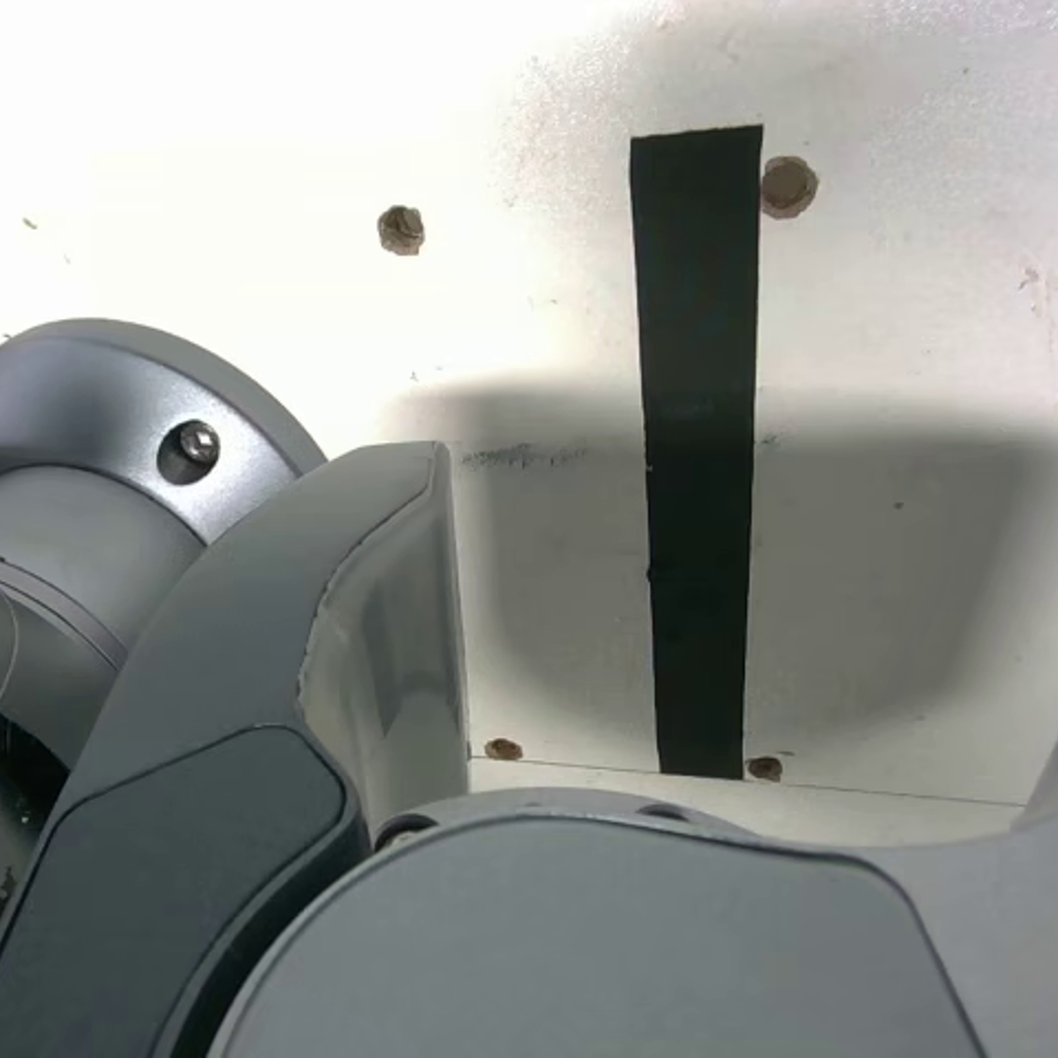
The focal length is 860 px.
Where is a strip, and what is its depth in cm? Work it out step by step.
Location: (704, 441)
Opposite edges: (647, 450), (752, 453)
Size in the image = √((752 − 647)² + (453 − 450)²) = 105 px
Real size ≈ 1.9 cm
Distance from the camera = focal length × real size / size in the image = 860 × 1.9 / 105 = 15.6 cm
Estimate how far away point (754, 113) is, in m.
0.130
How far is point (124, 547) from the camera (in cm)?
16.4
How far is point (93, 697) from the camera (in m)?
0.145
